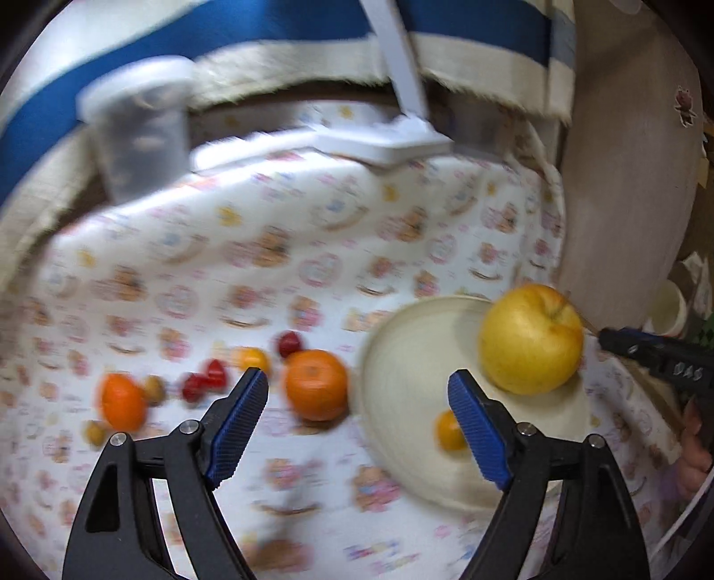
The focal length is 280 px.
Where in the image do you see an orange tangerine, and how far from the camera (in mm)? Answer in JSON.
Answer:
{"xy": [316, 384], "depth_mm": 167}

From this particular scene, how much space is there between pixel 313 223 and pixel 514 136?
31.3 centimetres

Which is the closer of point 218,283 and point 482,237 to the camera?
point 218,283

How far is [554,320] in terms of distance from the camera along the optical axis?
0.163 m

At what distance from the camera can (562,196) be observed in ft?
0.880

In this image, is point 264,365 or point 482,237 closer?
point 264,365

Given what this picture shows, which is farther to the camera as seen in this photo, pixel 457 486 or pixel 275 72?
pixel 275 72

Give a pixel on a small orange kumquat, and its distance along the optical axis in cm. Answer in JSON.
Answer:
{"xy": [449, 431], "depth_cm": 14.5}

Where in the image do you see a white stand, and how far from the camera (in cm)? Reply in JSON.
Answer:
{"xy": [402, 134], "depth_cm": 21.3}

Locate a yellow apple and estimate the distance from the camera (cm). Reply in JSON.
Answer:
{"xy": [531, 339], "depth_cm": 15.5}

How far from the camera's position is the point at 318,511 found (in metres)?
0.130

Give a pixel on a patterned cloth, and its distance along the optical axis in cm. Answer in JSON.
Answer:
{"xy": [313, 250], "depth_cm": 22.8}

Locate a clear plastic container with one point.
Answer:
(139, 143)

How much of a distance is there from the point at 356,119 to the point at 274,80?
0.124m

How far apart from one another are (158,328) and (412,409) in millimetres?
230

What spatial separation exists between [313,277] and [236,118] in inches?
7.82

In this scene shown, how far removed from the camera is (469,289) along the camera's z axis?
29.8 cm

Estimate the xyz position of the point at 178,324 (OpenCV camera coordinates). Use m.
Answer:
(-0.160, 0.024, 0.211)

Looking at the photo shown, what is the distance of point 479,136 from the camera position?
0.814 ft

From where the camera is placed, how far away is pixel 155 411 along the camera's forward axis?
17.1 centimetres

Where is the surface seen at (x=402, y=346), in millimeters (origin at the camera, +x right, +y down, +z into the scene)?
(41, 42, 231)

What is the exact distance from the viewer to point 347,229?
22.9 centimetres

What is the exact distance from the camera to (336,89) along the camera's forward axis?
25.1 centimetres
